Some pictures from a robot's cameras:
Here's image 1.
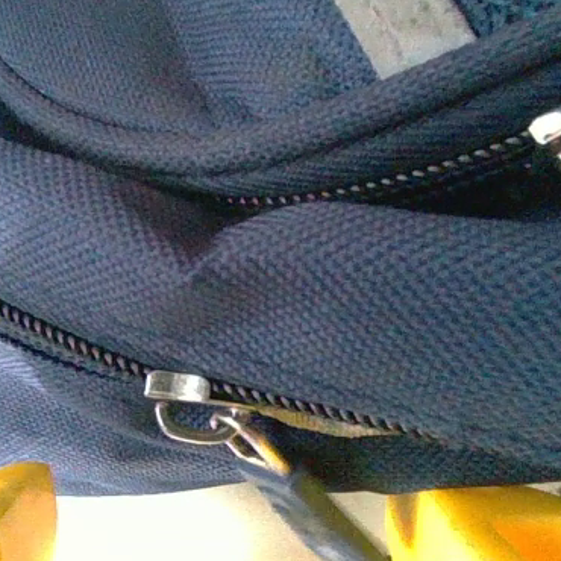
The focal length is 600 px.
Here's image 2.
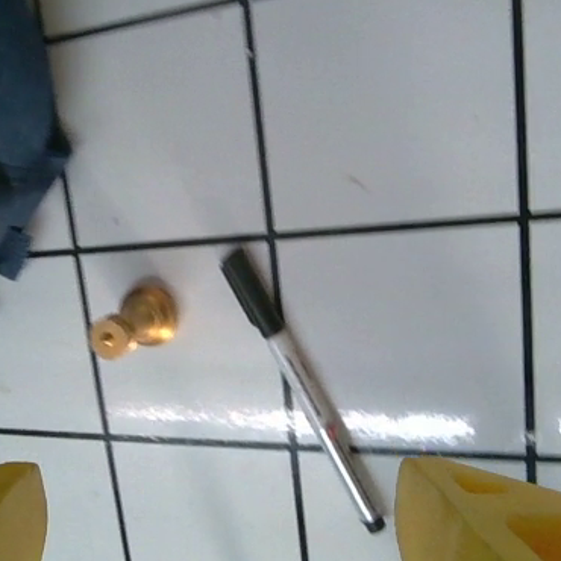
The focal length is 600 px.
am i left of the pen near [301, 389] Yes
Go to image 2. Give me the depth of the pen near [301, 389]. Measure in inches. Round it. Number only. 11
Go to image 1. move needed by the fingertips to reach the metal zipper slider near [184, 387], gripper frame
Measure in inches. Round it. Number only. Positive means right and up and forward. (0, 1, 0)
